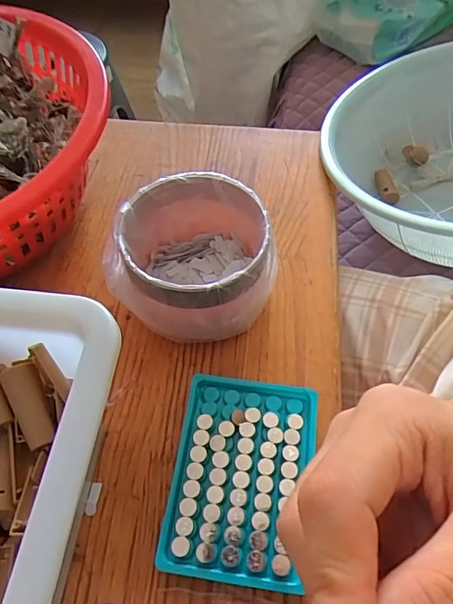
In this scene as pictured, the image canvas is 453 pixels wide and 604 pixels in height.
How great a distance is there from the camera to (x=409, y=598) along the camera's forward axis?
0.102 meters

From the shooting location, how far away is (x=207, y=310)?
0.344 m

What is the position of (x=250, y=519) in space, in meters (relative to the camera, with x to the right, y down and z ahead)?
(0.015, 0.141, 0.303)

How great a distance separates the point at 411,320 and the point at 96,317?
0.285 m

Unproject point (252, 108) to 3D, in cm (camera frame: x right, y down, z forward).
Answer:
(4.8, -35.6, 85.8)

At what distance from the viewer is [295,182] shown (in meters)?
0.490

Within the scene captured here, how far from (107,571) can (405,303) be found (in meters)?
0.323

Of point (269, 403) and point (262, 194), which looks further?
point (262, 194)

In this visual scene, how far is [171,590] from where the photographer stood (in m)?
0.292

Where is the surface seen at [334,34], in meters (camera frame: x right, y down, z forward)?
(0.165, -0.409, 0.714)

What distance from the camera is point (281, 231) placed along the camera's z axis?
45.6cm

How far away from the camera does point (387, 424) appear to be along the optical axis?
4.93 inches

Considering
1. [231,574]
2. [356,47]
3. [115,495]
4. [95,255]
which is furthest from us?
[356,47]

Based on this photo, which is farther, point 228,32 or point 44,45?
point 228,32

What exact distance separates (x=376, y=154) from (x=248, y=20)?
0.300 m

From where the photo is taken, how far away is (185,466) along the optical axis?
31.9cm

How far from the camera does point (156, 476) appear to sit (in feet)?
1.099

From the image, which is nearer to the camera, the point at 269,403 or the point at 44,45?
the point at 269,403

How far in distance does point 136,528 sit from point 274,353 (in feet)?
0.545

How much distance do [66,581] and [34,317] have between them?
0.568 ft

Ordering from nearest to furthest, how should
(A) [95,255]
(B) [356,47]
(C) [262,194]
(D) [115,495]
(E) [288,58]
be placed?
(D) [115,495]
(A) [95,255]
(C) [262,194]
(B) [356,47]
(E) [288,58]

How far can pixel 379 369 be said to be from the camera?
0.411 meters

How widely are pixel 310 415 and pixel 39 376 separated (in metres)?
0.188
